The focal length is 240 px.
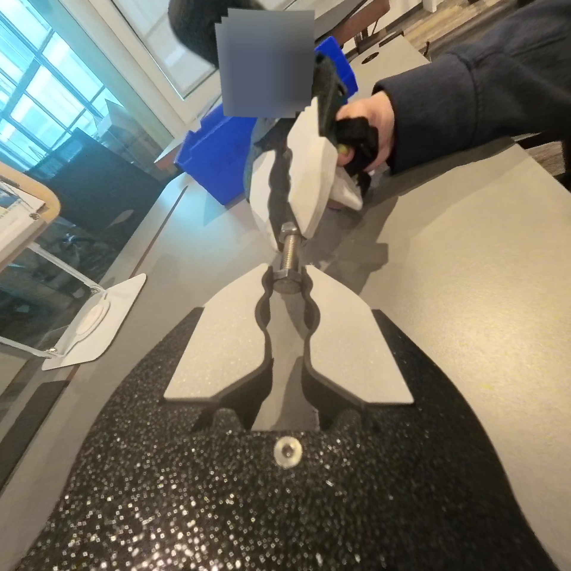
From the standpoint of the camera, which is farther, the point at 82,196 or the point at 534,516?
the point at 82,196

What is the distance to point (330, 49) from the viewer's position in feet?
1.061

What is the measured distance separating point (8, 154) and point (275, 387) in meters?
5.870

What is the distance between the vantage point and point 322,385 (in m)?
0.069

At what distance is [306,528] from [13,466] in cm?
48.3

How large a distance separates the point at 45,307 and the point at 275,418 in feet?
13.898

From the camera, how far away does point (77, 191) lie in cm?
104.6

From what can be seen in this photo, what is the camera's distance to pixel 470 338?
5.43 inches

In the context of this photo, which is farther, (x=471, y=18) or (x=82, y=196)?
(x=471, y=18)

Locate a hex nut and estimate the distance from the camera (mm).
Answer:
(288, 230), 138 mm

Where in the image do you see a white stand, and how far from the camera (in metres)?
(98, 321), 0.421 metres

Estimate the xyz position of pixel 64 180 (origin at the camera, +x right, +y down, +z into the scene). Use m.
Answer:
(-0.950, -0.453, 1.031)

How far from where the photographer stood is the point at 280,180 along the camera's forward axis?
173 mm

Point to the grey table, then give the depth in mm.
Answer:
[463, 309], 148 mm

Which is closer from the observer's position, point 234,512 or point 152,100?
point 234,512

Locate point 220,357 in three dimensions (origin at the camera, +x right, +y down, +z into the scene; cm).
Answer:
(-2.0, 2.3, 7.5)

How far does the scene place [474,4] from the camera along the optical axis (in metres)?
2.042

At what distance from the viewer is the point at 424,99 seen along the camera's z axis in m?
0.204

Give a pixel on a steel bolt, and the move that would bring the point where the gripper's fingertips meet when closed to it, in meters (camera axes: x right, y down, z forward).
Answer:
[287, 252], offset (0.001, -0.009, -0.012)

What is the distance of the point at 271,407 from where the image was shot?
17.6 centimetres

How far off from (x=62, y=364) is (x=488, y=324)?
1.883ft

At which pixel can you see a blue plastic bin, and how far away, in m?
(216, 157), 0.384 m
